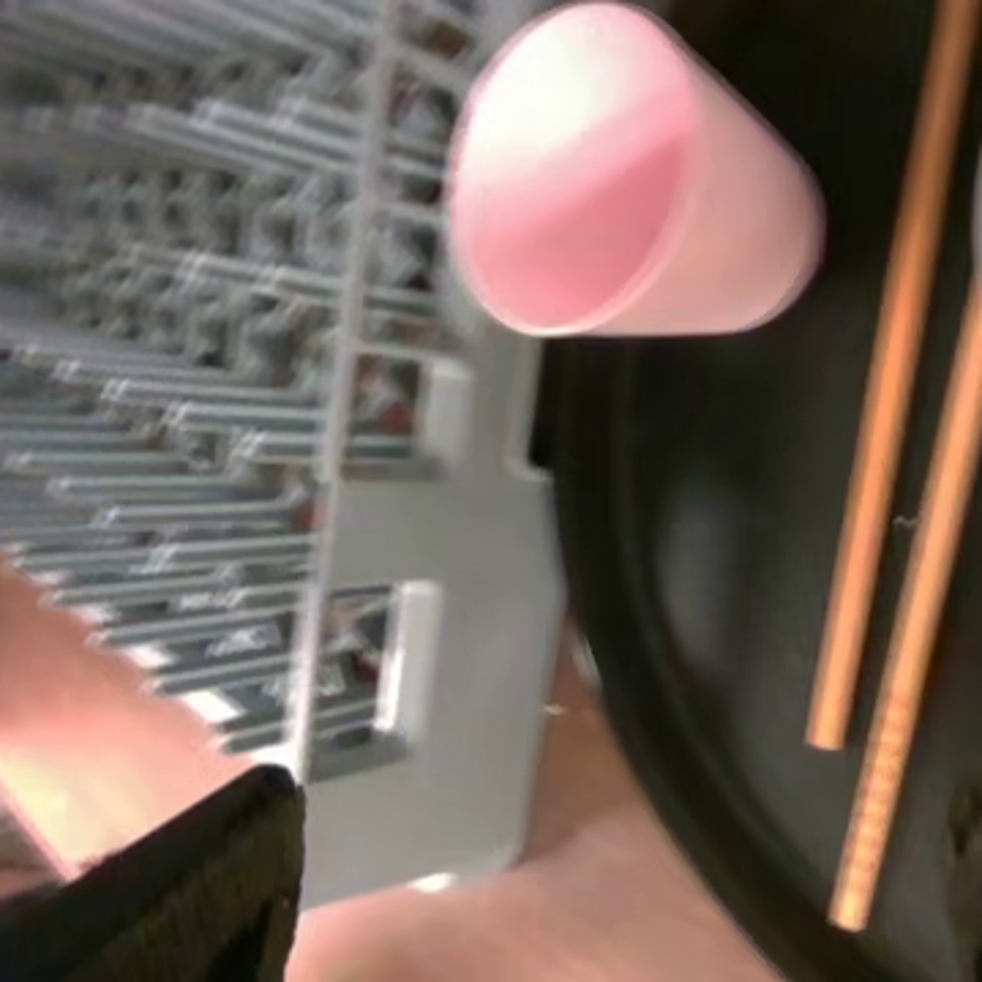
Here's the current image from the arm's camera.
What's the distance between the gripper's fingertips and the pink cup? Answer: 0.191 meters
